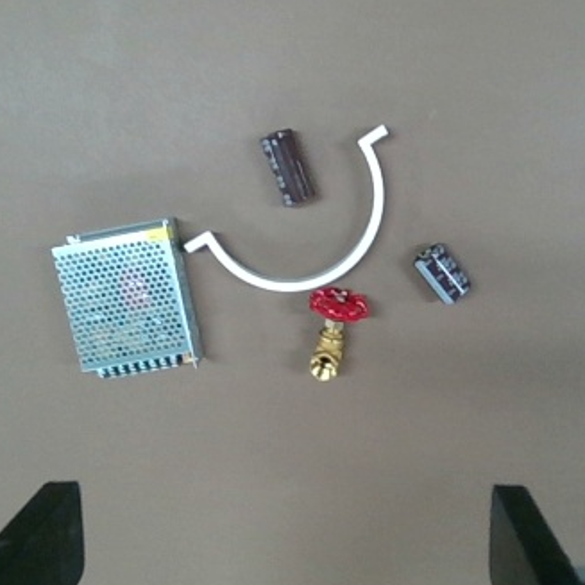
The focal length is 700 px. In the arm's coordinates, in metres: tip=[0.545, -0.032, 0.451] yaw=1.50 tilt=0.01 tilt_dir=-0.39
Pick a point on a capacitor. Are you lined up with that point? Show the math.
Capacitor: pixel (281, 147)
Where the gripper would land: (319, 287)
Error right in the image ≈ -0.029 m
Error up in the image ≈ 0.118 m
Image right, in the arm's axes = (cos(yaw), sin(yaw)) = (cos(1.50), sin(1.50)) = (0.071, 0.997)
Image up, in the arm's axes = (-sin(yaw), cos(yaw)) = (-0.997, 0.071)
Move = error right × image right + error up × image up = -0.029 × (0.071, 0.997) + 0.118 × (-0.997, 0.071) = (-0.120, -0.021) m
Target = tip + move = (0.545, -0.032) + (-0.120, -0.021) = (0.425, -0.053) m
Distance to move = √((-0.120)² + (-0.021)²) = 0.122 m
Lined up (within 0.02 m)? 0.122 ≥ 0.02, so no
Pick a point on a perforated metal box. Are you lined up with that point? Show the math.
Perforated metal box: pixel (122, 279)
Where the gripper would land: (319, 287)
Error right in the image ≈ -0.165 m
Error up in the image ≈ 0.010 m
Image right, in the arm's axes = (cos(yaw), sin(yaw)) = (cos(1.50), sin(1.50)) = (0.071, 0.997)
Image up, in the arm's axes = (-sin(yaw), cos(yaw)) = (-0.997, 0.071)
Move = error right × image right + error up × image up = -0.165 × (0.071, 0.997) + 0.010 × (-0.997, 0.071) = (-0.022, -0.164) m
Target = tip + move = (0.545, -0.032) + (-0.022, -0.164) = (0.523, -0.196) m
Distance to move = √((-0.022)² + (-0.164)²) = 0.165 m
Lined up (within 0.02 m)? 0.165 ≥ 0.02, so no
